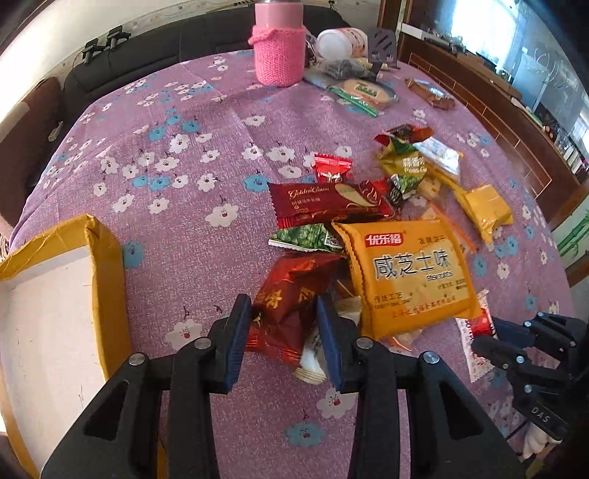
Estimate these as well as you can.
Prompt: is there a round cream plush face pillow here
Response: No

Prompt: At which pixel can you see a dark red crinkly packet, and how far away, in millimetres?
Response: <290, 299>, 115 millimeters

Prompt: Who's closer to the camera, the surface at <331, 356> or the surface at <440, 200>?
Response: The nearer one is the surface at <331, 356>.

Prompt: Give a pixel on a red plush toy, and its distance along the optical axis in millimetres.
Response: I can't see the red plush toy here.

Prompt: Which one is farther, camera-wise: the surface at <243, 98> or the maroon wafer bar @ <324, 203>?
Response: Farther: the surface at <243, 98>

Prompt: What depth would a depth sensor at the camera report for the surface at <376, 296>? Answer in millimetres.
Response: It's roughly 109 millimeters from the lens.

